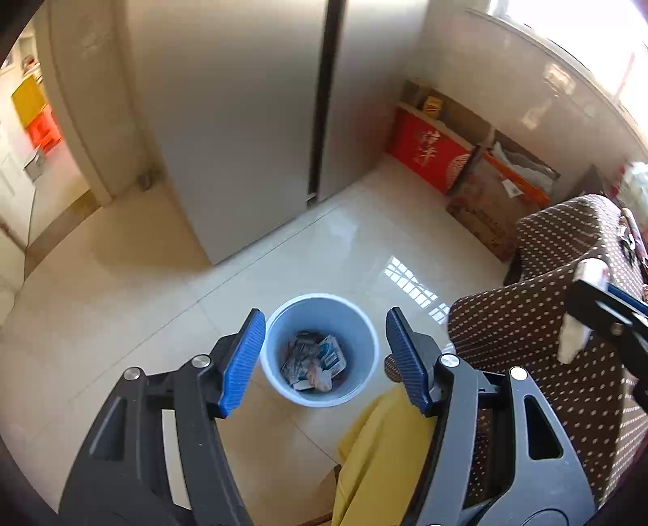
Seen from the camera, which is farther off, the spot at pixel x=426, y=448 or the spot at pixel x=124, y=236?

the spot at pixel x=124, y=236

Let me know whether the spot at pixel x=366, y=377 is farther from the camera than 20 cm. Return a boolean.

true

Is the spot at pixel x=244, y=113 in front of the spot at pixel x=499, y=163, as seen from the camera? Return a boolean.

true

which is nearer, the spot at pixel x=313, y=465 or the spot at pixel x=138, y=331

the spot at pixel x=313, y=465

